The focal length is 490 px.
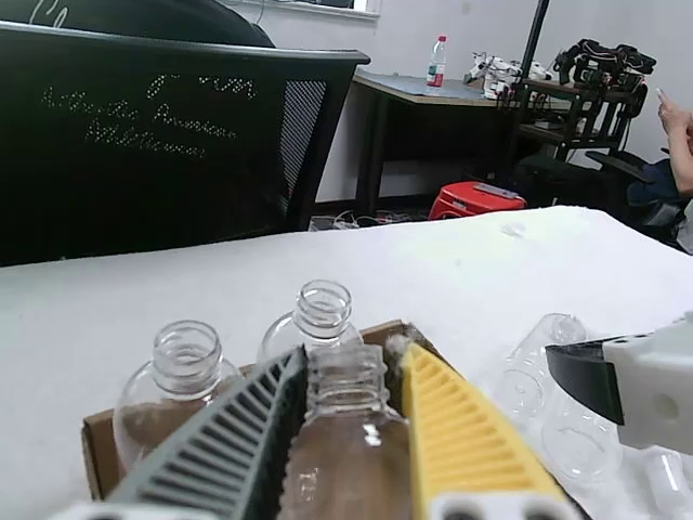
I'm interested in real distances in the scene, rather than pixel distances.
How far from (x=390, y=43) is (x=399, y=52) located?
0.183 ft

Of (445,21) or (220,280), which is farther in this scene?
(445,21)

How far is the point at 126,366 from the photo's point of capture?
31.6cm

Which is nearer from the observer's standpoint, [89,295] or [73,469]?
[73,469]

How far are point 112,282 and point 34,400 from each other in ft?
0.424

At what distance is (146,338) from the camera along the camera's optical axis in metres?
0.341

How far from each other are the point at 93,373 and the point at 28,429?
4.8cm

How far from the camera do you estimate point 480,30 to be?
7.205 feet

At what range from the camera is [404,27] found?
205.9 cm

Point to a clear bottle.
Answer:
(343, 455)

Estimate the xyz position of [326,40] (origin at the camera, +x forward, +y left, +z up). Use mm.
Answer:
(1965, 89, 883)

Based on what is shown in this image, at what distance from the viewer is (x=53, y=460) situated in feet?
0.832

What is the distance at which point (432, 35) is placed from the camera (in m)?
2.122

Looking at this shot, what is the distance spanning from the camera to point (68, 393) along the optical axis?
294mm

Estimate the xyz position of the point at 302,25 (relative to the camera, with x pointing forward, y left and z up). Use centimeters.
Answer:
(190.4, 17.9, 91.4)

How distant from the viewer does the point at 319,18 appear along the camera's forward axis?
1.917 metres

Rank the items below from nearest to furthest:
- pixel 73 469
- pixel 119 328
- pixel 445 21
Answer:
pixel 73 469
pixel 119 328
pixel 445 21
